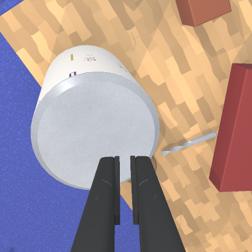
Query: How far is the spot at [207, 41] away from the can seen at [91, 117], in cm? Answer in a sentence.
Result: The estimated distance from the can seen at [91, 117] to the spot at [207, 41] is 16.0 cm.
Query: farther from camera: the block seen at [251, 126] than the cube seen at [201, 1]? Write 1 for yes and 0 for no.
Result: 1
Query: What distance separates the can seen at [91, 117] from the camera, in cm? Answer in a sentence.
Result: In camera coordinates, the can seen at [91, 117] has a depth of 16.2 cm.
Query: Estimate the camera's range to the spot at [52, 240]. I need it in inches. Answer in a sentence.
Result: The range from the camera to the spot at [52, 240] is 13.0 in.
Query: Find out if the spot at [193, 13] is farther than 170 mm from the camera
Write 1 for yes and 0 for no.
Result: 1
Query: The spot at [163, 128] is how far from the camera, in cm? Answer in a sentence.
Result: In this image, the depth of the spot at [163, 128] is roughly 29.7 cm.
